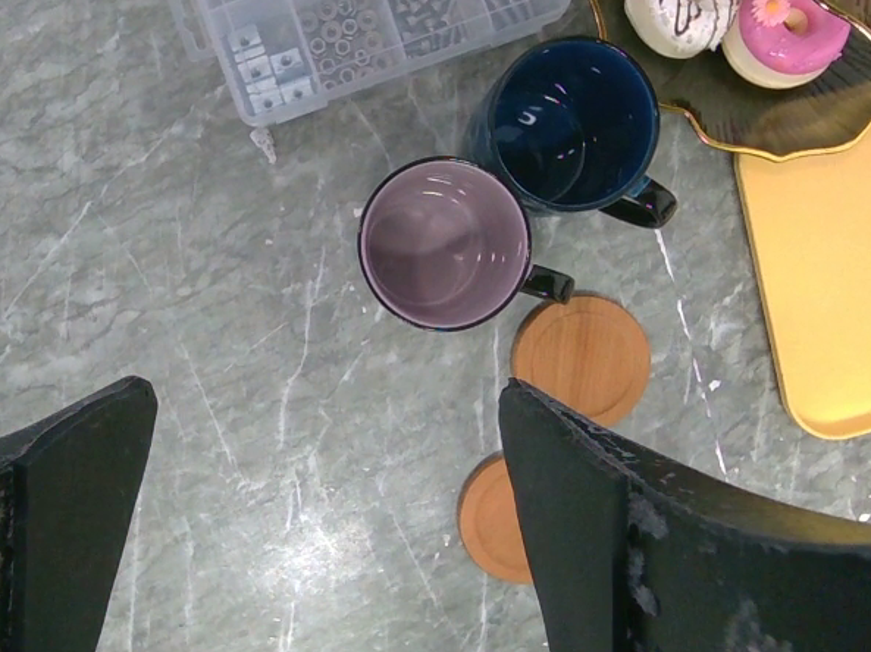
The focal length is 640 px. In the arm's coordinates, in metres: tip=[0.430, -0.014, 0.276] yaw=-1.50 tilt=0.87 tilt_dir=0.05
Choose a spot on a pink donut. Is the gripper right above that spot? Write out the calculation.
Pink donut: pixel (796, 55)
Going straight down, the gripper lands at: (328, 331)
Error right in the image ≈ 0.274 m
Error up in the image ≈ 0.167 m
Image right, in the arm's axes = (cos(yaw), sin(yaw)) = (cos(-1.50), sin(-1.50)) = (0.071, -0.997)
Image up, in the arm's axes = (-sin(yaw), cos(yaw)) = (0.997, 0.071)
Move = error right * image right + error up * image up = 0.274 * (0.071, -0.997) + 0.167 * (0.997, 0.071) = (0.186, -0.261) m
Goal = tip + move = (0.430, -0.014) + (0.186, -0.261) = (0.616, -0.275) m
Distance to move = sqrt(0.186^2 + (-0.261)^2) = 0.320 m
Lined up (within 0.02 m)? 0.320 >= 0.02, so no
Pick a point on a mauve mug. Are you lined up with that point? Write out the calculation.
Mauve mug: pixel (442, 231)
Going straight down, the gripper lands at: (328, 331)
Error right in the image ≈ 0.073 m
Error up in the image ≈ 0.065 m
Image right, in the arm's axes = (cos(yaw), sin(yaw)) = (cos(-1.50), sin(-1.50)) = (0.071, -0.997)
Image up, in the arm's axes = (-sin(yaw), cos(yaw)) = (0.997, 0.071)
Move = error right * image right + error up * image up = 0.073 * (0.071, -0.997) + 0.065 * (0.997, 0.071) = (0.070, -0.068) m
Goal = tip + move = (0.430, -0.014) + (0.070, -0.068) = (0.500, -0.082) m
Distance to move = sqrt(0.070^2 + (-0.068)^2) = 0.098 m
Lined up (within 0.02 m)? 0.098 >= 0.02, so no
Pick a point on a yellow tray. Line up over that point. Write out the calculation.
Yellow tray: pixel (857, 213)
Going straight down, the gripper lands at: (328, 331)
Error right in the image ≈ 0.347 m
Error up in the image ≈ 0.081 m
Image right, in the arm's axes = (cos(yaw), sin(yaw)) = (cos(-1.50), sin(-1.50)) = (0.071, -0.997)
Image up, in the arm's axes = (-sin(yaw), cos(yaw)) = (0.997, 0.071)
Move = error right * image right + error up * image up = 0.347 * (0.071, -0.997) + 0.081 * (0.997, 0.071) = (0.105, -0.340) m
Goal = tip + move = (0.430, -0.014) + (0.105, -0.340) = (0.535, -0.354) m
Distance to move = sqrt(0.105^2 + (-0.340)^2) = 0.356 m
Lined up before moving (within 0.02 m)? 0.356 >= 0.02, so no
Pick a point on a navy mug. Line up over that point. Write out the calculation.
Navy mug: pixel (563, 128)
Going straight down, the gripper lands at: (328, 331)
Error right in the image ≈ 0.147 m
Error up in the image ≈ 0.130 m
Image right, in the arm's axes = (cos(yaw), sin(yaw)) = (cos(-1.50), sin(-1.50)) = (0.071, -0.997)
Image up, in the arm's axes = (-sin(yaw), cos(yaw)) = (0.997, 0.071)
Move = error right * image right + error up * image up = 0.147 * (0.071, -0.997) + 0.130 * (0.997, 0.071) = (0.140, -0.137) m
Goal = tip + move = (0.430, -0.014) + (0.140, -0.137) = (0.570, -0.151) m
Distance to move = sqrt(0.140^2 + (-0.137)^2) = 0.196 m
Lined up before moving (within 0.02 m)? 0.196 >= 0.02, so no
